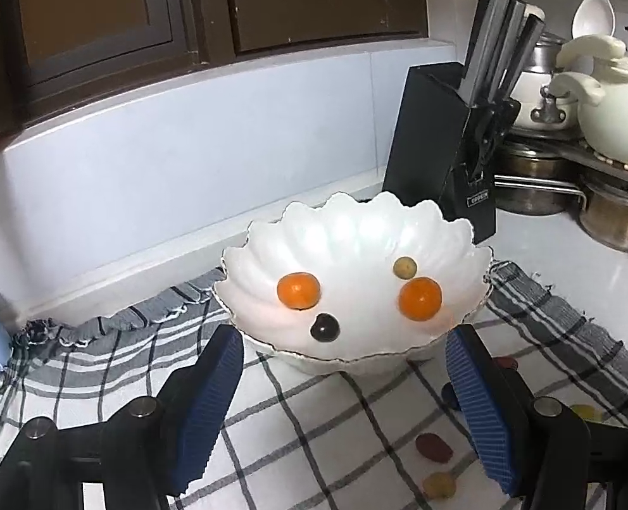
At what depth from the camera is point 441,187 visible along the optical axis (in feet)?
1.496

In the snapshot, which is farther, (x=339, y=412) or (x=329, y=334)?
(x=329, y=334)

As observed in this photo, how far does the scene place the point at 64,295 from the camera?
43.8 centimetres

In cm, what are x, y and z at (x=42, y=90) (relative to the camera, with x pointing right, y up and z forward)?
(-39.9, 22.7, 42.6)

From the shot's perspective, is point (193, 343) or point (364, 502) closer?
point (364, 502)

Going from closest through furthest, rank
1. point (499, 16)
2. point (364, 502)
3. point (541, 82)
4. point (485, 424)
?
point (485, 424) < point (364, 502) < point (499, 16) < point (541, 82)

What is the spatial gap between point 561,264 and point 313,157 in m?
0.372

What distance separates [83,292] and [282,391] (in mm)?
296

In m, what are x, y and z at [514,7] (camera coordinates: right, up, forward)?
(0.194, 0.243, 0.290)

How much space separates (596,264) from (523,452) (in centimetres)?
48.9

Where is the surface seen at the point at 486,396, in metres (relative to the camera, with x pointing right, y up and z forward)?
(0.039, -0.033, 0.079)

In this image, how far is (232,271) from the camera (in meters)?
0.419

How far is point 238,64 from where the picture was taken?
1.550ft

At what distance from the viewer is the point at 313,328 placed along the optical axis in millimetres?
374

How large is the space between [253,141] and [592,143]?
0.449 m

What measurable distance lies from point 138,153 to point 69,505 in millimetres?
431

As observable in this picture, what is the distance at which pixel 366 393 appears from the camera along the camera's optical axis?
1.090 feet

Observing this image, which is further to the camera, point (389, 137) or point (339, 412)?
point (389, 137)

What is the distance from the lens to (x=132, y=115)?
1.294 ft

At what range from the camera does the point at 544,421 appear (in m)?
0.067

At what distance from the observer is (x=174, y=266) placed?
0.488 meters

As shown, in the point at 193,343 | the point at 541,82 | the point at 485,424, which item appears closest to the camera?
the point at 485,424

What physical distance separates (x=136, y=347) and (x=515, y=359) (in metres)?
0.406
